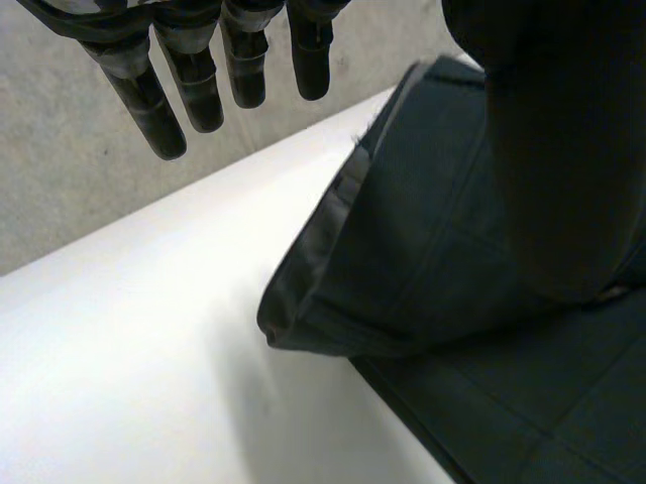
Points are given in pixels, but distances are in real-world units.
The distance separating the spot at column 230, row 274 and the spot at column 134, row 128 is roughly 377 mm.
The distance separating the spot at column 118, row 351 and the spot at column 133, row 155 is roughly 395 mm.
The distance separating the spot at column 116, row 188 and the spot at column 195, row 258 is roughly 301 mm.
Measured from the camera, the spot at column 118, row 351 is 325 mm away.
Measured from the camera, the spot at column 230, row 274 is 367 mm away.
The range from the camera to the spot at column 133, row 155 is 620 mm.
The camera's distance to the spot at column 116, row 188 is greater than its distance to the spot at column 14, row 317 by 175 mm.
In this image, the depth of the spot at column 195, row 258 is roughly 421 mm.
